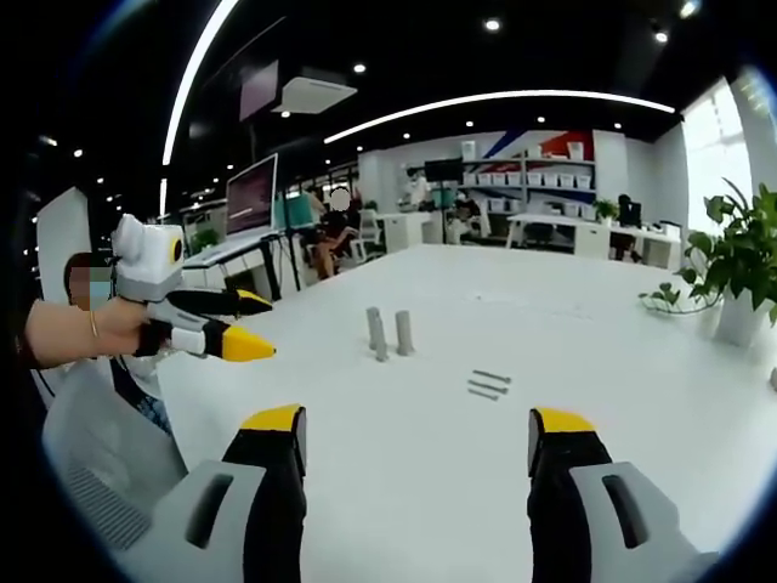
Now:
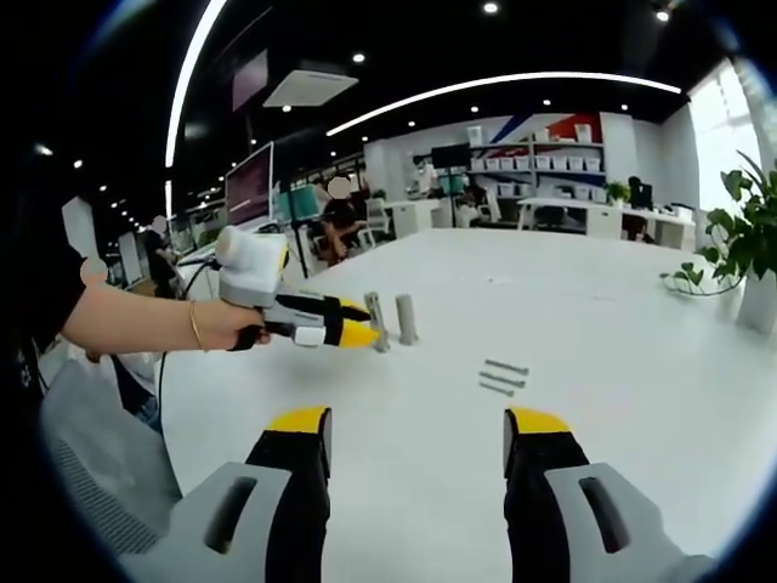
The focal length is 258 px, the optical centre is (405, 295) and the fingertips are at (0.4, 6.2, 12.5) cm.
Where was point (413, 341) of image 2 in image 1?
[409, 352]
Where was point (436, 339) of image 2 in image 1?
[430, 350]
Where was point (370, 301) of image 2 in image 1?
[372, 316]
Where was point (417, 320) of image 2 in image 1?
[413, 333]
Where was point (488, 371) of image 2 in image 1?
[476, 379]
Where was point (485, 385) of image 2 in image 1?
[473, 391]
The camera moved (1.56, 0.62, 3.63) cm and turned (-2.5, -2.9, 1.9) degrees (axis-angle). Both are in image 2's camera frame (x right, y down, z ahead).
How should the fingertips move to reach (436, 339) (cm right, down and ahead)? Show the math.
In image 1: (430, 350)
Lens distortion: small
Without the rotation = (430, 350) rotated by (2.5, 2.9, -1.9) degrees = (445, 338)
Parallax in x = 445 - 436 = 9 px, too small to triangulate
Estimated depth ~ 33.5 cm
Right of the camera = (x - centre x) * depth / focal length = (436 - 405) * 33.5 / 258 = 4.0 cm
Down from the camera = (y - centre y) * depth / focal length = (339 - 295) * 33.5 / 258 = 5.7 cm
Offset = (right, down, depth) - fingertips = (4.0, 5.7, 33.5) - (0.4, 6.2, 12.5) = (3.6, -0.5, 21.0) cm
Would the fingertips close on that exact spot? no
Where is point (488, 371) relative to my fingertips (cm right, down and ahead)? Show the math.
In image 1: (476, 379)
Lens distortion: small
Without the rotation = (476, 379) rotated by (2.5, 2.9, -1.9) degrees = (492, 365)
Parallax in y = 365 - 371 = -6 px, too small to triangulate
Estimated depth ~ 26.2 cm
Right of the camera ~ 9.1 cm
Down from the camera ~ 8.2 cm
Offset = (right, down, depth) - fingertips = (9.1, 8.2, 26.2) - (0.4, 6.2, 12.5) = (8.7, 2.0, 13.7) cm
Would the fingertips close on that exact spot? no
